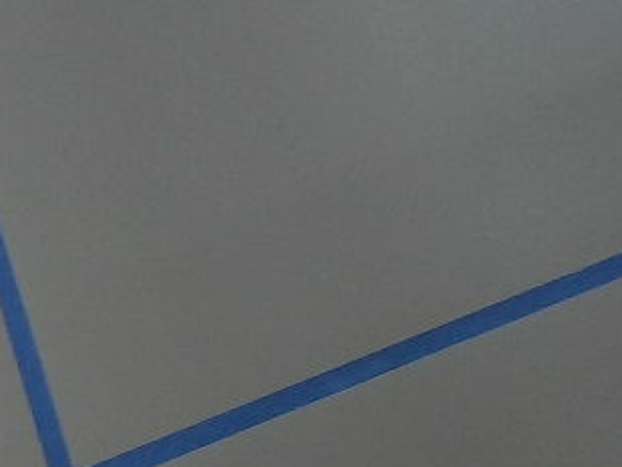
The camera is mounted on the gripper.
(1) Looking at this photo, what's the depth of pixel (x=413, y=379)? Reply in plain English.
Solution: The depth of pixel (x=413, y=379) is 40.6 centimeters.
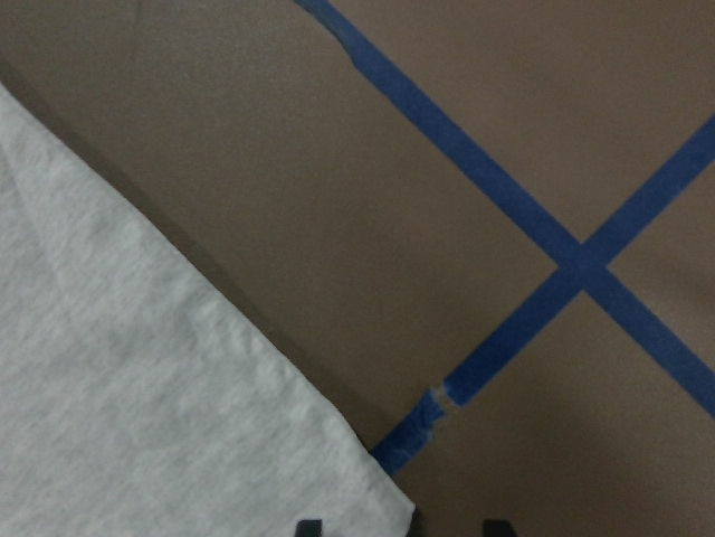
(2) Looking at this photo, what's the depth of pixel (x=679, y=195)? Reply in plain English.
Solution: The depth of pixel (x=679, y=195) is 16.5 centimeters.
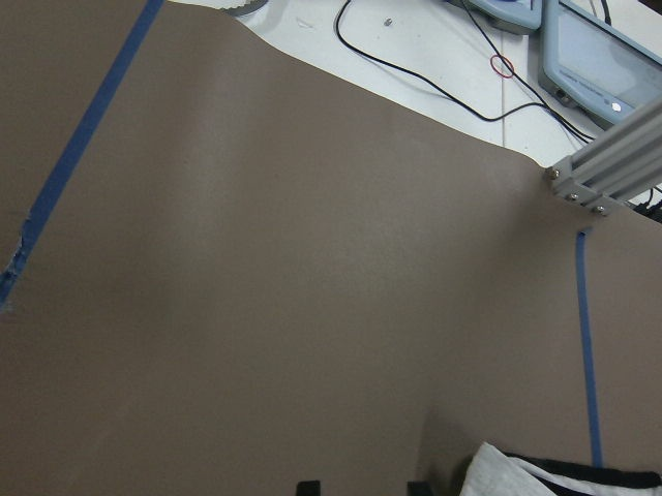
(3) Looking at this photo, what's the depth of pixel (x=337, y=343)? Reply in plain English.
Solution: The depth of pixel (x=337, y=343) is 30.3 centimeters.
